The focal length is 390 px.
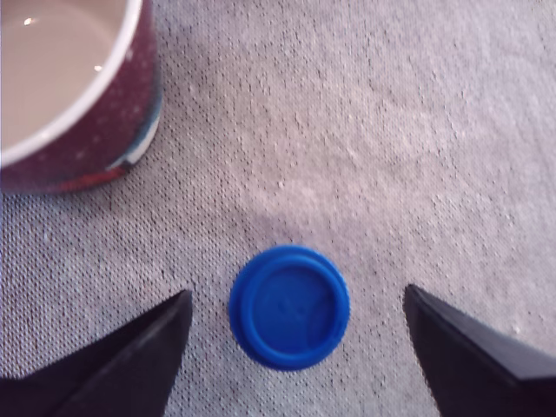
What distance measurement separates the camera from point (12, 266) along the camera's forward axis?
0.14 metres

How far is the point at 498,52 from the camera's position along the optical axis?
18.2cm

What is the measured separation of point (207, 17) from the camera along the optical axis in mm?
156

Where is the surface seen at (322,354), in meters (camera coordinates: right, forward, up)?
(0.012, 0.115, -0.043)

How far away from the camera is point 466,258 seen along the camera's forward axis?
17.4cm

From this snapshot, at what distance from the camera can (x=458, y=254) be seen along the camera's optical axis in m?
0.17

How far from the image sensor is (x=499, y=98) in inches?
7.12

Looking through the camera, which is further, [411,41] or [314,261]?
[411,41]

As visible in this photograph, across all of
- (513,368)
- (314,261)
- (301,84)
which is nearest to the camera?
(513,368)

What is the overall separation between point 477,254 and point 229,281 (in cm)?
11.0

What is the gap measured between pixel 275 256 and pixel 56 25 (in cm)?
11.5

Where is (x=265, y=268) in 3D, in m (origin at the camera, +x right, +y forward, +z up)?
(-0.004, 0.113, -0.018)

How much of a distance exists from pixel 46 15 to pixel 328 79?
0.11 m

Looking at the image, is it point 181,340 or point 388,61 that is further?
point 388,61

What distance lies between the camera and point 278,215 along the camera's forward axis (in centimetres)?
15.9

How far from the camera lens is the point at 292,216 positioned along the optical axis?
0.16 m

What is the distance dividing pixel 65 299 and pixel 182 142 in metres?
0.07

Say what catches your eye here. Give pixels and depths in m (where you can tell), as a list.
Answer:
- blue coffee capsule (289,307): 0.115 m
- red coffee cup (103,122)
